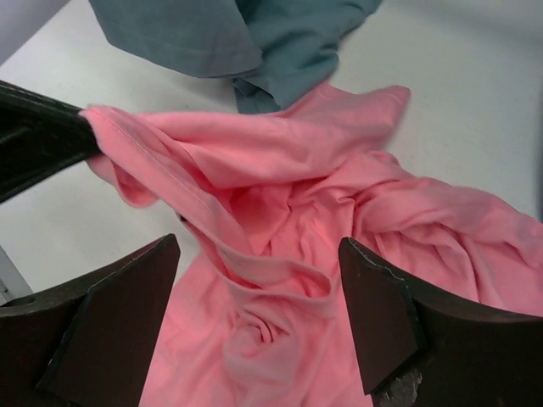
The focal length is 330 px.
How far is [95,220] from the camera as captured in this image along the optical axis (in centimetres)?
36.6

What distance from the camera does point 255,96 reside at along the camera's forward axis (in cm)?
36.5

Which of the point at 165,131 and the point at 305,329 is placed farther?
the point at 305,329

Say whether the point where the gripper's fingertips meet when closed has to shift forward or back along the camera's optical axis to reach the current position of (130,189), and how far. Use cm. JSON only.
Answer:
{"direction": "forward", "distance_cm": 3.7}

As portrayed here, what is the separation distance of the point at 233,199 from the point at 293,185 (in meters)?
0.062

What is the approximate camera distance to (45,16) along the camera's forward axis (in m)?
0.549

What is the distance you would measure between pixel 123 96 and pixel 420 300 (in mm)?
449

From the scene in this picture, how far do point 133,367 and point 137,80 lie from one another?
416 millimetres

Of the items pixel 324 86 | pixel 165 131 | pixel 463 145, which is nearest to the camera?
pixel 165 131

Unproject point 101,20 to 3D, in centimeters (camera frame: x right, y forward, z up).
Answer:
(-13.9, 26.9, 15.4)

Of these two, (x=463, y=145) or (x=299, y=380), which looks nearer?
(x=299, y=380)

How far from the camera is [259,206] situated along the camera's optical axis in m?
0.311

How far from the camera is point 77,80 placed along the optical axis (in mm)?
461

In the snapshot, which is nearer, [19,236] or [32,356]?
[32,356]

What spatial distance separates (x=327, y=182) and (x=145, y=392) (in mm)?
236

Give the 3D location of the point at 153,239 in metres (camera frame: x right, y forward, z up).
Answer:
(-0.121, 0.341, -0.032)

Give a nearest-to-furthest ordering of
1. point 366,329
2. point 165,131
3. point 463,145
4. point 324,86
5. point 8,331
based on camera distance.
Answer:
point 8,331, point 366,329, point 165,131, point 463,145, point 324,86

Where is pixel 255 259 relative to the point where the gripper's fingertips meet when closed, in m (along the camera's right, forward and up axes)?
(-0.005, 0.077, -0.018)

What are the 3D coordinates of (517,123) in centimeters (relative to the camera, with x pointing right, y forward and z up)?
(22.3, 29.8, 7.7)

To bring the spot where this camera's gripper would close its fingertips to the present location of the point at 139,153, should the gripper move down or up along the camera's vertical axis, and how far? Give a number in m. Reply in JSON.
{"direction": "up", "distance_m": 0.046}

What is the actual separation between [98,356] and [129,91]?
0.418 m

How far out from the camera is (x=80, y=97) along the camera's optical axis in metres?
0.446

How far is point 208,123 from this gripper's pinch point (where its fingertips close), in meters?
0.094

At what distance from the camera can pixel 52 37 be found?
51.1 centimetres

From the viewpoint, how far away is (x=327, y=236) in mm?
267

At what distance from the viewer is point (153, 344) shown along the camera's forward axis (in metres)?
0.120

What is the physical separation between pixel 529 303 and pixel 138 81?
47.3cm
